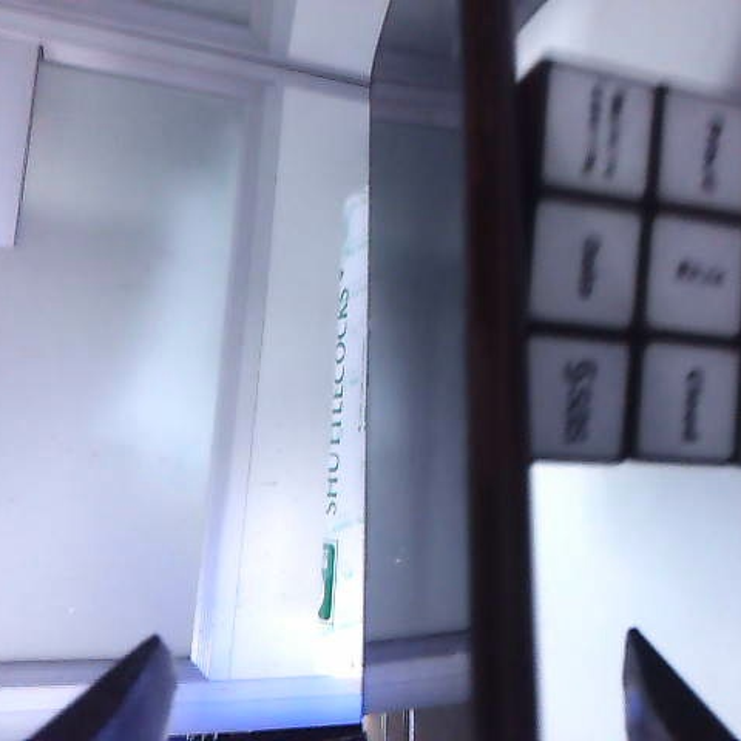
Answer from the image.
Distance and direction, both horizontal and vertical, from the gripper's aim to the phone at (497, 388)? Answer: 12 mm right; 34 mm up
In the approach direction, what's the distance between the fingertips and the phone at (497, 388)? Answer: 11 mm
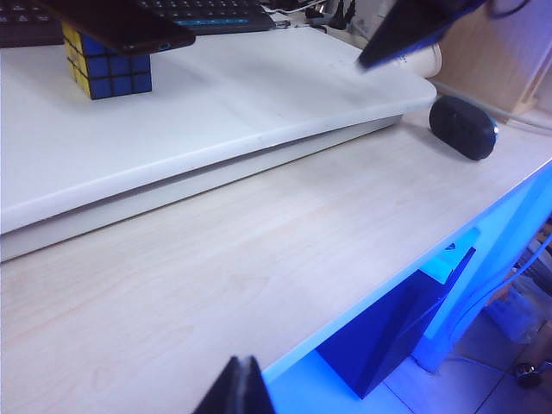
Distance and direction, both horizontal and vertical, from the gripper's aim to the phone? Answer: 128 mm left; 57 mm up
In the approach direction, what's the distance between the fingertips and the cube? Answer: 298 mm
